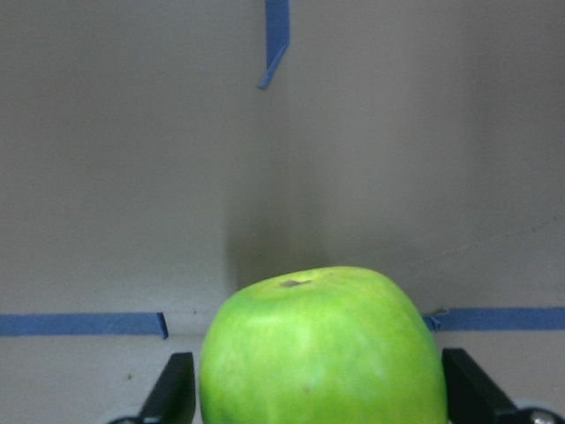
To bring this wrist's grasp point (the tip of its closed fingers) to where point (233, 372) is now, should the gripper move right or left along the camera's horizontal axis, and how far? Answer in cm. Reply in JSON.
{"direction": "left", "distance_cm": 2.8}

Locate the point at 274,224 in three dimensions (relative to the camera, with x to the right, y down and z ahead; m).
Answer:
(-0.004, 0.006, 0.178)

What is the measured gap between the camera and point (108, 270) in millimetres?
183

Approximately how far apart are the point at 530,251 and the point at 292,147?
0.358 feet

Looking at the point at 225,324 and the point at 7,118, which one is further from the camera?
the point at 7,118

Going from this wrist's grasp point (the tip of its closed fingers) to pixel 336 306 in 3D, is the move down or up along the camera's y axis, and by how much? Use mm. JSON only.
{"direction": "up", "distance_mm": 27}

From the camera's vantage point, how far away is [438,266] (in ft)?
0.573

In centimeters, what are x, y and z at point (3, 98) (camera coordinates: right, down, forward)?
(-12.5, -5.1, 18.2)

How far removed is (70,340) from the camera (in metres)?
0.187

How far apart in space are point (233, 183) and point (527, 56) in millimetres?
133

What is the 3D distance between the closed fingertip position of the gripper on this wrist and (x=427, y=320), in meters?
0.053

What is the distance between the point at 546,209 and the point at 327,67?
10.9 cm

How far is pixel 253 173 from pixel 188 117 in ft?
0.121

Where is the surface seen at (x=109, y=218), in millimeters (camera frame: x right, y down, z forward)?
(-77, 3, 182)

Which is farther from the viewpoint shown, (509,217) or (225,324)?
(509,217)

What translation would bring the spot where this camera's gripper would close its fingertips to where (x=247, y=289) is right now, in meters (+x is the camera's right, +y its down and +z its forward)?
(-0.027, -0.026, 0.007)

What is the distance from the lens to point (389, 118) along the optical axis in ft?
0.565

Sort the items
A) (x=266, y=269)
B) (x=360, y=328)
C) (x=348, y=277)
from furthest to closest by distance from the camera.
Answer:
(x=266, y=269)
(x=348, y=277)
(x=360, y=328)

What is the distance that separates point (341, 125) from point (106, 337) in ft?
0.461

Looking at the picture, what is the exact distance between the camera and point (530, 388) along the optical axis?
17.6 cm

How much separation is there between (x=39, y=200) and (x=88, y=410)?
0.324 ft

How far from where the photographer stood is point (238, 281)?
0.180 meters

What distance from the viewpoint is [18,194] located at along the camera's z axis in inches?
7.24

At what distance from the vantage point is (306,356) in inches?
4.86

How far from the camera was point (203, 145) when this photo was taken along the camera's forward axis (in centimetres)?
17.7

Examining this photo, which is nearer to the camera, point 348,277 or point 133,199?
point 348,277

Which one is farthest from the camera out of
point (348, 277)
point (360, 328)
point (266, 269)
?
point (266, 269)
